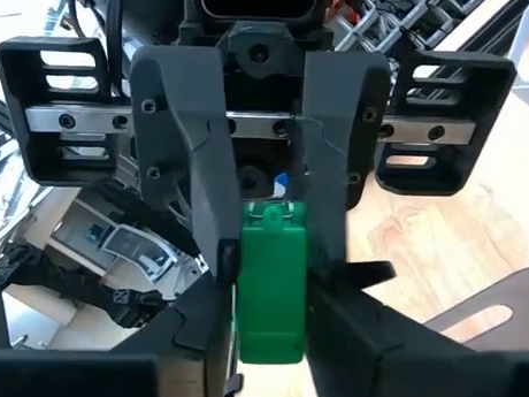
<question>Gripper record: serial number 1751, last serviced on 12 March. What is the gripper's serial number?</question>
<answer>The gripper's serial number is 1751.</answer>
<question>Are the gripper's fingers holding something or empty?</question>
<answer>Holding something</answer>
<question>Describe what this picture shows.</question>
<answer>A black robotic gripper holds a green rectangular object above a light wood-look surface, with cluttered equipment in the background.</answer>
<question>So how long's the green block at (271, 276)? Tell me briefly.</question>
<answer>3.9 cm or so.</answer>
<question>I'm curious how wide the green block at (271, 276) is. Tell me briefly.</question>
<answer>Close to 1.6 cm.</answer>
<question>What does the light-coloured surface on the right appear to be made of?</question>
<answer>Wood or wood-look material</answer>
